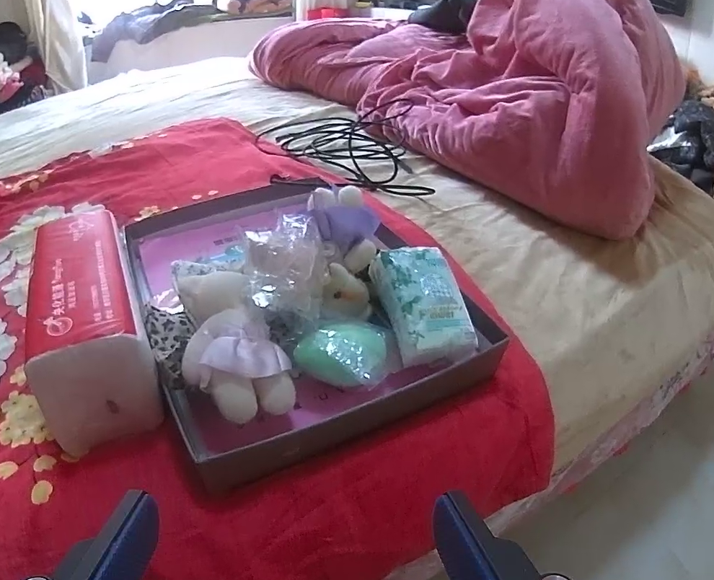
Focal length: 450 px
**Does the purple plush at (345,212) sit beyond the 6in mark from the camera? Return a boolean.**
True

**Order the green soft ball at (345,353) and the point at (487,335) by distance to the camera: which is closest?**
The green soft ball at (345,353) is the nearer one.

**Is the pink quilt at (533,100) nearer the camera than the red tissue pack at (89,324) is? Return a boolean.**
False

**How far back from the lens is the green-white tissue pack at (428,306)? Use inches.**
The camera is 11.3in from the green-white tissue pack at (428,306).

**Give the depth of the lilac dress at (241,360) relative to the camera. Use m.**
0.241m, roughly.

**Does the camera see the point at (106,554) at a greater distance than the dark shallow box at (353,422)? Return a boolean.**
False

